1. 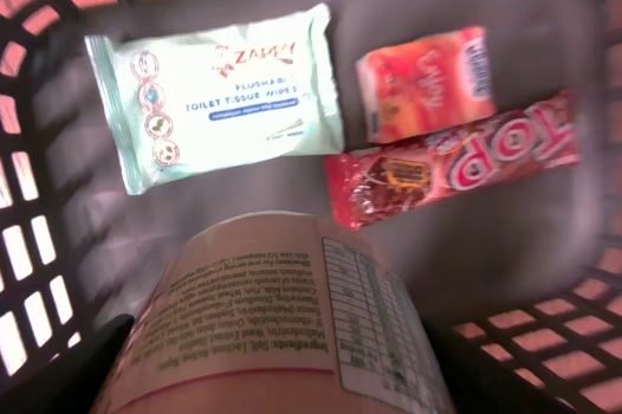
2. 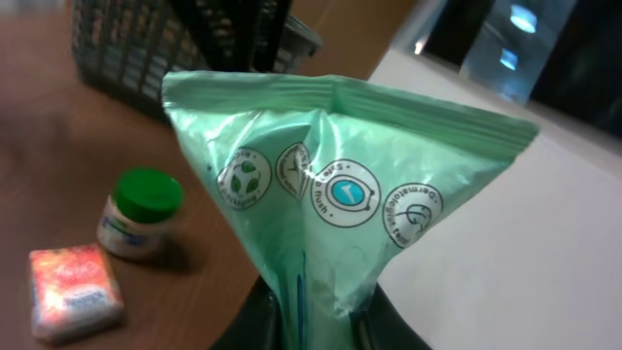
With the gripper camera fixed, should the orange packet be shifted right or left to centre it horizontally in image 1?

Left.

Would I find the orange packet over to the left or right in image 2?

Left.

